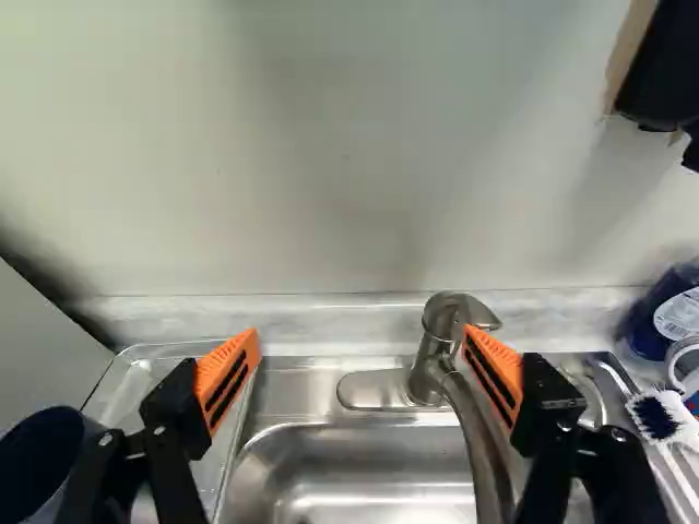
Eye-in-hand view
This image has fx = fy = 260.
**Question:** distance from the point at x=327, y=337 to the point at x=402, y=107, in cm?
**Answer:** 33.8 cm.

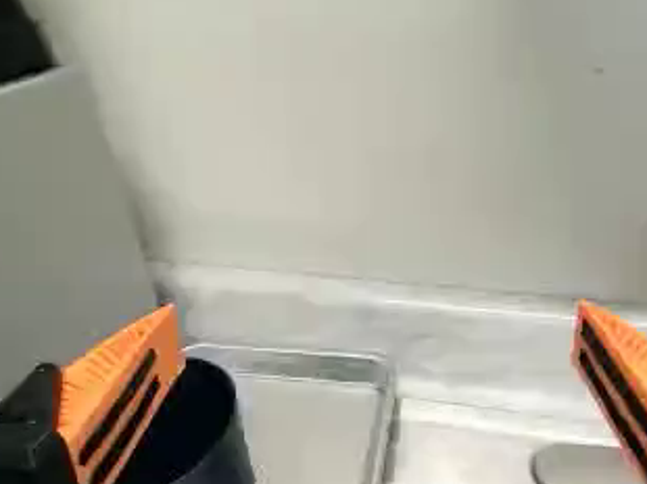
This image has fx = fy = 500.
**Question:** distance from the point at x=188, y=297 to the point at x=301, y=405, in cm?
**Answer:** 16.2 cm.

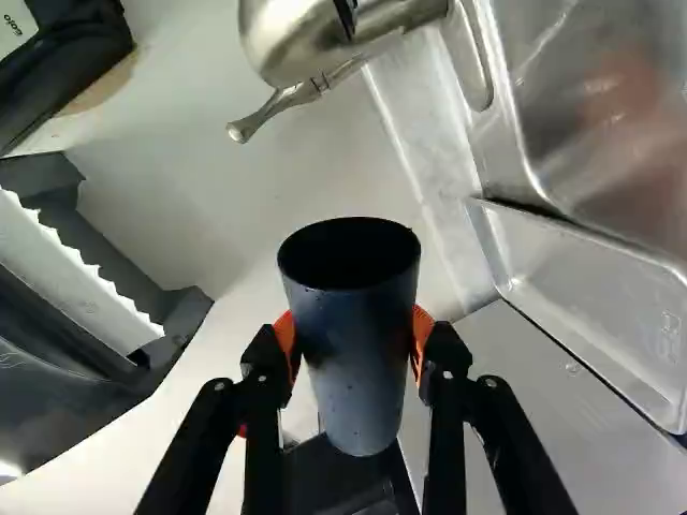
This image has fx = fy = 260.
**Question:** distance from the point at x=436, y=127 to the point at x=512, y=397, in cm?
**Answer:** 39.2 cm.

